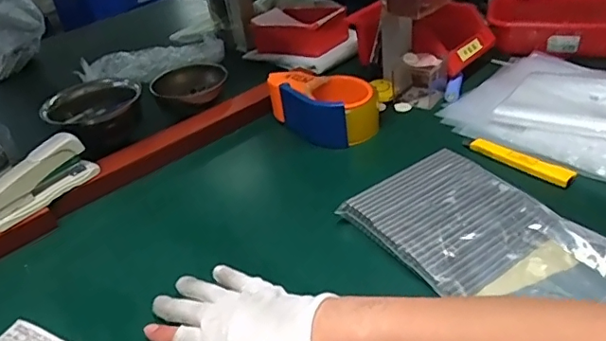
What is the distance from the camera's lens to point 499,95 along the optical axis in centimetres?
66.3

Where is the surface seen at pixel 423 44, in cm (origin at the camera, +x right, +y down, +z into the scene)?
(16.5, -17.3, 72.2)

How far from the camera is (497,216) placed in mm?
477

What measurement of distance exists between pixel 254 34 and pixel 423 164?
18.01 inches

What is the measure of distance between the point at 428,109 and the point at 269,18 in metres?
0.36

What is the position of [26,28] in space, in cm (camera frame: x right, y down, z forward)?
(-48.4, -24.8, 92.5)

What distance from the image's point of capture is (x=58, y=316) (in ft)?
1.54

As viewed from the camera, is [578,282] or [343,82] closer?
[578,282]

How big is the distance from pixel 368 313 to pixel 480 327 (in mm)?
70

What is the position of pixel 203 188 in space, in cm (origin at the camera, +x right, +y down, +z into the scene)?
(-11.3, 2.1, 59.7)

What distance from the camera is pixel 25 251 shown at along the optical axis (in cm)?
54.4

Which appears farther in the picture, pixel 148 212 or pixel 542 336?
pixel 148 212

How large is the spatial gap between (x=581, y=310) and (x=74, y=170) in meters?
0.52

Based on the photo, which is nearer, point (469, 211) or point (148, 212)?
point (469, 211)

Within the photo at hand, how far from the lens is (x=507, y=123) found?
622mm

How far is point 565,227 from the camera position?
0.46 m

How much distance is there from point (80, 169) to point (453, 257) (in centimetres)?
41.9

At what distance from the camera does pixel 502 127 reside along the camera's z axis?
0.63 metres

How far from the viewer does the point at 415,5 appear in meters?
0.63

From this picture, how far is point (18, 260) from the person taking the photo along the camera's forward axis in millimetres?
539

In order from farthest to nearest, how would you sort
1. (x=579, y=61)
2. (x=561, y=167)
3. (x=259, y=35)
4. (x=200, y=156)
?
(x=259, y=35) > (x=579, y=61) > (x=200, y=156) > (x=561, y=167)

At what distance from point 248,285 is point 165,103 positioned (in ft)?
1.25

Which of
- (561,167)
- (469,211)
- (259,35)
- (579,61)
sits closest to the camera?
(469,211)
